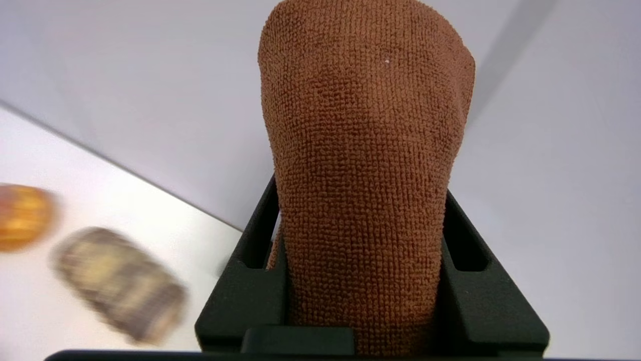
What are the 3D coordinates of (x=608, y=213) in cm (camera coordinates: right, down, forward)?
(18.0, 2.0, 20.4)

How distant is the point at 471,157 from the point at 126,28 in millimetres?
314

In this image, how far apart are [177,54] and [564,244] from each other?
0.35 metres

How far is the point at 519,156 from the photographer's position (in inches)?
8.09

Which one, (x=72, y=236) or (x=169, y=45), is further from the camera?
(x=72, y=236)

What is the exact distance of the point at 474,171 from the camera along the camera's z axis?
22.8 cm

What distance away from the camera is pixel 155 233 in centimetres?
42.9

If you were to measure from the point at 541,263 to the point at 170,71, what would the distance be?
364 mm

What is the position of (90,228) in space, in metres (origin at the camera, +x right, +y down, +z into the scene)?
(-0.298, 0.059, 0.412)

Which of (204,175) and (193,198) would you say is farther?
(193,198)

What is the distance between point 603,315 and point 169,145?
0.47 metres

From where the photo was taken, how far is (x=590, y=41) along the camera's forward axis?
15.1 centimetres

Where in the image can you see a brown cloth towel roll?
[366, 150]

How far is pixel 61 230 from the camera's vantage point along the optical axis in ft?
1.32

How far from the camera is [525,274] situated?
272 mm

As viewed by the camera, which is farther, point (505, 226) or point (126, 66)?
point (126, 66)

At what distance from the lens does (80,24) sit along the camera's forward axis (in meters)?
0.32

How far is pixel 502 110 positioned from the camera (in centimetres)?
19.1
